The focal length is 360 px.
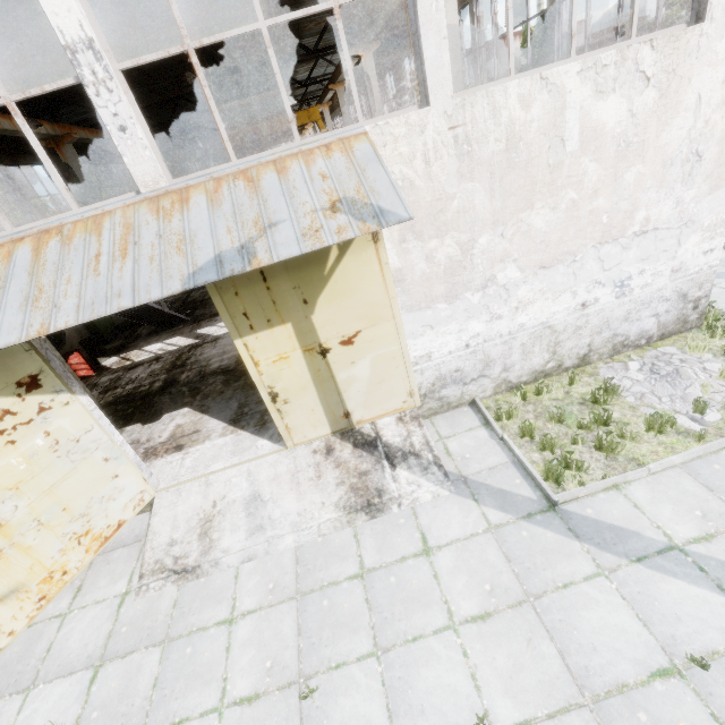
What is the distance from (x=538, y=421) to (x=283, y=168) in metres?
6.08

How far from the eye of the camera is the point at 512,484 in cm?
591

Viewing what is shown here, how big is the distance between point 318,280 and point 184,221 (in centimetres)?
207

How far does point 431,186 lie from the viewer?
18.0 ft

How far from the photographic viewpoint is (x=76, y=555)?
19.9ft

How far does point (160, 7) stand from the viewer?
11164 mm

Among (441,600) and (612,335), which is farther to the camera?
(612,335)

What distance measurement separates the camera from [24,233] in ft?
15.6

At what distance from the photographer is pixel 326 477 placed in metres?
6.77

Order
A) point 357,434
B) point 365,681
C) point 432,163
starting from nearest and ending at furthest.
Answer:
point 365,681 → point 432,163 → point 357,434

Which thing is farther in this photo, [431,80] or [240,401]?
[240,401]

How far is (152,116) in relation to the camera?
24453 mm

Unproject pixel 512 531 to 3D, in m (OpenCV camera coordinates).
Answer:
(2.18, 2.46, 5.27)

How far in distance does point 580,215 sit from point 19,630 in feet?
36.1

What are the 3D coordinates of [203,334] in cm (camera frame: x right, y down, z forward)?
(-630, -110, 1434)

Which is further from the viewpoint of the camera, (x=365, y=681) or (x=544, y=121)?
(x=544, y=121)

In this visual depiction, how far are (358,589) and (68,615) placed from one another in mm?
4969

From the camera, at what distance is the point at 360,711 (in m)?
4.05

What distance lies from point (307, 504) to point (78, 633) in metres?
3.95

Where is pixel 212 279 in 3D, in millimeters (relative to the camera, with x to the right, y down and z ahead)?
(-1655, -918, 3998)

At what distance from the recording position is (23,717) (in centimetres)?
488

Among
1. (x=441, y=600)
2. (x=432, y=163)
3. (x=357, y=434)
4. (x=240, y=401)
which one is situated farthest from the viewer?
(x=240, y=401)

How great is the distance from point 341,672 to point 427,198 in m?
6.50
